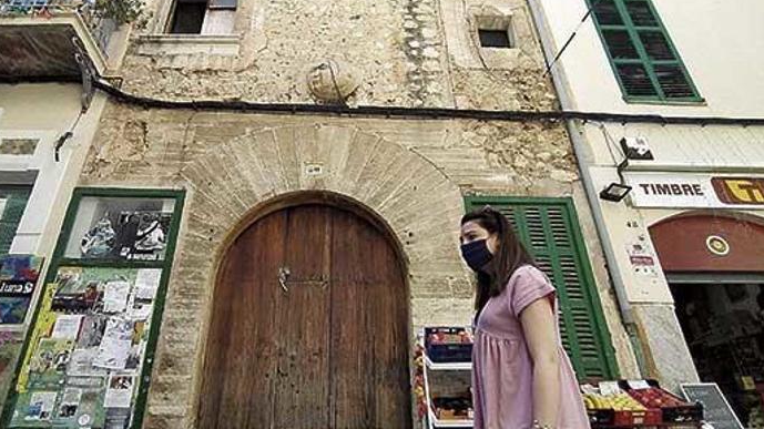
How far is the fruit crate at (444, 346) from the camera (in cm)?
372.3
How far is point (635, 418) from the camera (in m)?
3.352
